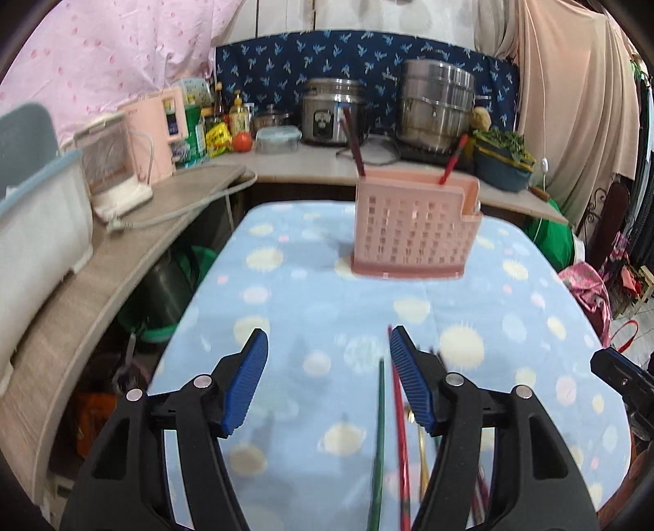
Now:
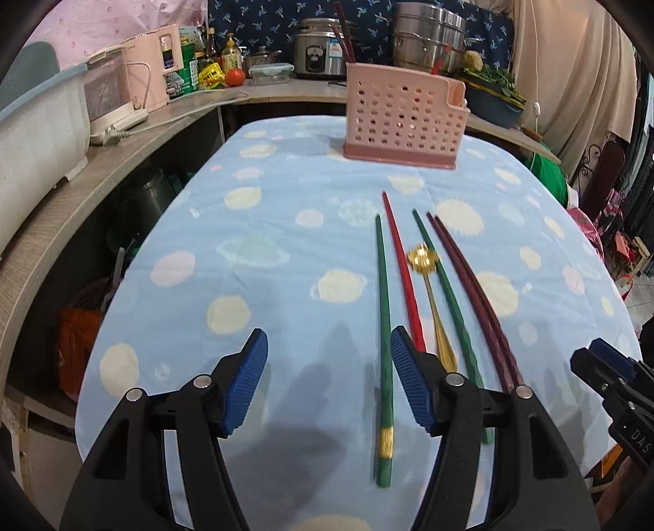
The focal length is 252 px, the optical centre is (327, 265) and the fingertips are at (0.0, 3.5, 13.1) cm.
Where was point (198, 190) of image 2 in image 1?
[206, 311]
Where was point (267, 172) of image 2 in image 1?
[275, 295]
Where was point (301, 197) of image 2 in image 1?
[308, 334]
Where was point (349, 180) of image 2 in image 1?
[356, 310]
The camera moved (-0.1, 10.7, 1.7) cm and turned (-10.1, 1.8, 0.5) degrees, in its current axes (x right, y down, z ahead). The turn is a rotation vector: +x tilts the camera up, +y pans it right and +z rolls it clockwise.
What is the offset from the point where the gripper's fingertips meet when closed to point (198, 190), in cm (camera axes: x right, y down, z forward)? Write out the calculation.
Same point in image 1: (206, 311)
Lens distortion: too large to triangulate
Depth ≈ 29.1 cm
Right of the camera ≈ -17.1 cm
Down from the camera ≈ -9.9 cm
From the fingertips = (right, down, depth) - fingertips = (-17.1, -9.9, 29.1) - (0.0, 3.5, 13.1) = (-17.1, -13.4, 16.0) cm
If I closed now, would that point be between the fingertips? no
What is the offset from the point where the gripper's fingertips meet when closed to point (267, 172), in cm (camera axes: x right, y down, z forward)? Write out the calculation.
Same point in image 1: (275, 295)
Lens distortion: too large to triangulate
Depth ≈ 31.7 cm
Right of the camera ≈ -8.1 cm
Down from the camera ≈ -12.4 cm
From the fingertips = (right, down, depth) - fingertips = (-8.1, -12.4, 31.7) - (0.0, 3.5, 13.1) = (-8.1, -15.9, 18.6) cm
If I closed now, would that point be between the fingertips? no
